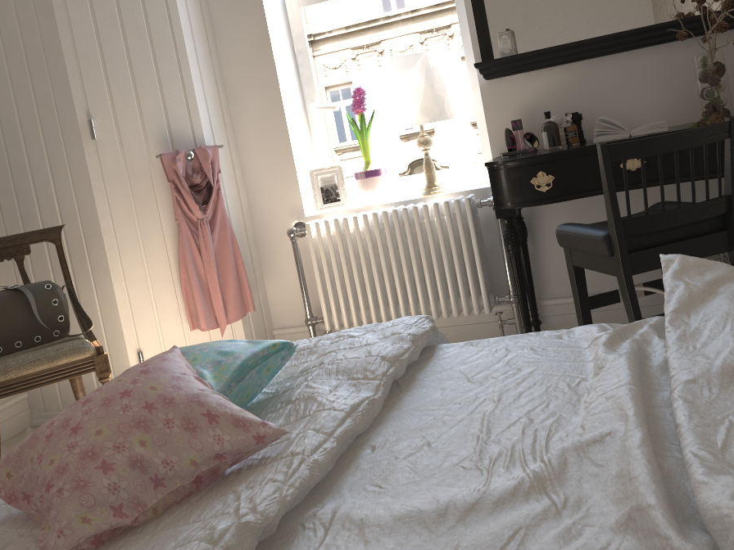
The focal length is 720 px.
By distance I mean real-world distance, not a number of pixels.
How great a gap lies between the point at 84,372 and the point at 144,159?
101cm

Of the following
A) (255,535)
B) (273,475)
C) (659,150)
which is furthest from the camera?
(659,150)

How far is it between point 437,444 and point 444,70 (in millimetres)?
2543

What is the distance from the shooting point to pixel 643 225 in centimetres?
211

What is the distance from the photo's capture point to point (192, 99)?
10.6 ft

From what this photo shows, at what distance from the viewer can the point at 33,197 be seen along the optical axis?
3.21 meters

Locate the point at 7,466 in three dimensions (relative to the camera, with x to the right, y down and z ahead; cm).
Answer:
(-57, 30, 121)

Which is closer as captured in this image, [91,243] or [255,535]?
[255,535]

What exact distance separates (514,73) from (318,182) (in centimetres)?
108

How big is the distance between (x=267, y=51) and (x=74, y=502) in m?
2.74

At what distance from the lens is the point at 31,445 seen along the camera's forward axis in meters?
1.19

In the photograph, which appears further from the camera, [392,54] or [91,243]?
[392,54]

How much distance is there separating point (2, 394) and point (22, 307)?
313mm

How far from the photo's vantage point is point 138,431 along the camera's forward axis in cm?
111

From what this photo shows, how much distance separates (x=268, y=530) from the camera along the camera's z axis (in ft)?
3.21

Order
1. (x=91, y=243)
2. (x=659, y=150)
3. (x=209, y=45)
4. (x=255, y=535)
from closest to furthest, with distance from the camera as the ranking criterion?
(x=255, y=535) < (x=659, y=150) < (x=91, y=243) < (x=209, y=45)

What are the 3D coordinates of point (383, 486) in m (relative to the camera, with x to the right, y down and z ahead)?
(0.03, 0.31, 1.10)

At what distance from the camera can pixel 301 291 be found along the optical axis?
3624mm

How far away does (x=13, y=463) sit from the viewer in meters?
1.20

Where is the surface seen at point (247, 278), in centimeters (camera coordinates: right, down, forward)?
(-55, 1, 341)

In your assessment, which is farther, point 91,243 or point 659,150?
point 91,243

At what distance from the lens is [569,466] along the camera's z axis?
1018 mm

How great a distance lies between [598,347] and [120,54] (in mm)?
2516
